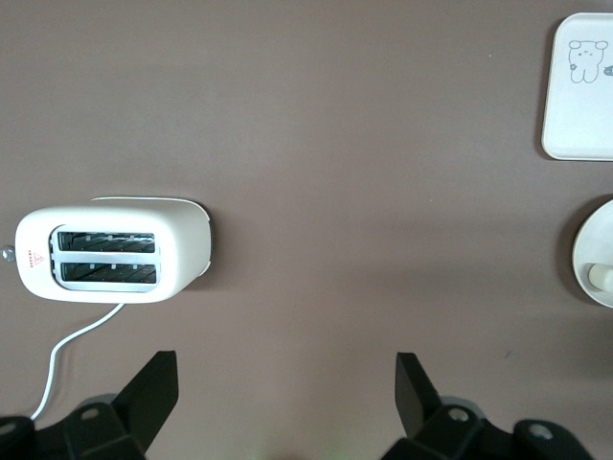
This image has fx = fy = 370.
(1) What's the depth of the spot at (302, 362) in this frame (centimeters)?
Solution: 67.9 centimeters, roughly.
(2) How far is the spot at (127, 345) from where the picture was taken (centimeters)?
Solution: I'd estimate 67.9 centimeters.
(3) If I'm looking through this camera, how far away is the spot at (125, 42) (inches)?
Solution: It's about 23.4 inches away.
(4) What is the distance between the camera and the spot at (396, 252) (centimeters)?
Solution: Roughly 64.3 centimeters.
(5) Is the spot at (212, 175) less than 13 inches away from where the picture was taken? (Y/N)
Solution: N.
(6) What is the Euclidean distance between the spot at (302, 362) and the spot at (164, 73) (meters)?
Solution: Roughly 0.551 meters in a straight line.
